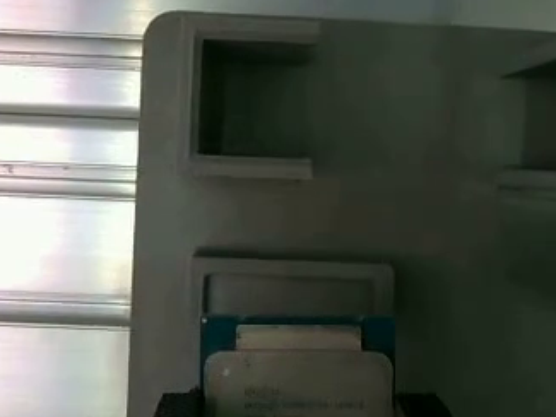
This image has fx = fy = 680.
What's the depth of the point at (372, 197) in this frame in inches? Answer in JSON. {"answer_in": 8.0}
need distance the point at (349, 0) to the point at (70, 315)
Give it in inches. Answer in JSON. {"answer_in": 5.1}
At what distance from the camera does the point at (500, 328) appear in inches? Answer in JSON. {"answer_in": 8.3}
How far is the point at (349, 0) from where the picture was taken in inches? Answer in JSON. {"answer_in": 8.0}
So how far away from us is the point at (70, 315) in this picture in inches? Answer in JSON. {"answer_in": 8.2}
the camera and the point at (358, 178) less than 4.5 in apart? Answer in JSON. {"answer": false}
